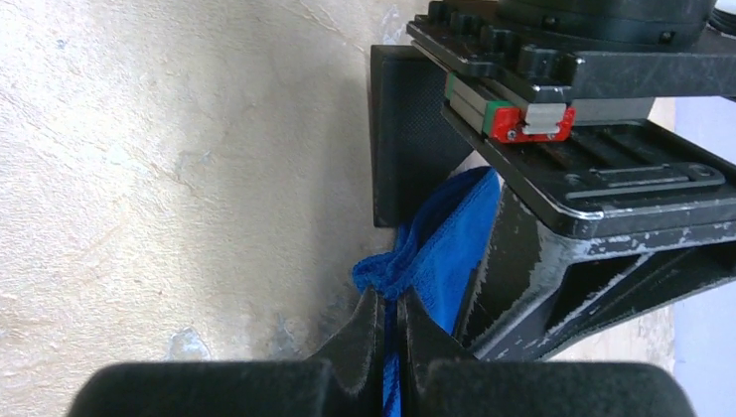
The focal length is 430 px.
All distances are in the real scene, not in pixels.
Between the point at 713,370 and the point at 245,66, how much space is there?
0.499 meters

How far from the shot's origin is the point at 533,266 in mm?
81

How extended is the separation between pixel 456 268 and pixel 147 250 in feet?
0.361

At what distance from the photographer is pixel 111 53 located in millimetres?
149

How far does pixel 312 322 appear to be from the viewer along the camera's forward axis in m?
0.190

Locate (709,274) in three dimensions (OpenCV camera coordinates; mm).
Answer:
(87, 17, 103)

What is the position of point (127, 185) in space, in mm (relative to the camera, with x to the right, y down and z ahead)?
(-81, -8, 151)

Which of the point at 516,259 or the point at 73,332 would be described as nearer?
the point at 516,259

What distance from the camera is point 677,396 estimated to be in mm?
31

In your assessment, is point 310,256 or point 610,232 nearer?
point 610,232

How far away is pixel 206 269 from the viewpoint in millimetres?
165

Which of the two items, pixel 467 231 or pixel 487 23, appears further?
pixel 467 231

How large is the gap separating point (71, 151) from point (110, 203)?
0.063ft

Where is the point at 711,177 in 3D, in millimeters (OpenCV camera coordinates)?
(70, -6, 83)

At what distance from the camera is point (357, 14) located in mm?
201

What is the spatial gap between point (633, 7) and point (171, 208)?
152mm

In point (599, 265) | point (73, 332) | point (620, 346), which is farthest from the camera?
point (620, 346)

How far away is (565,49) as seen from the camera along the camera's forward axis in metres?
0.090

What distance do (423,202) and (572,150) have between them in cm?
11.1

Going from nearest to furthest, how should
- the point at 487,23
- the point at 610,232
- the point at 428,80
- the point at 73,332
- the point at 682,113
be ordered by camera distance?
1. the point at 610,232
2. the point at 487,23
3. the point at 73,332
4. the point at 428,80
5. the point at 682,113

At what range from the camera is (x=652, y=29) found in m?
0.097

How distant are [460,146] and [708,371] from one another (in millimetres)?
412

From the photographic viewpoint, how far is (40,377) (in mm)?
138
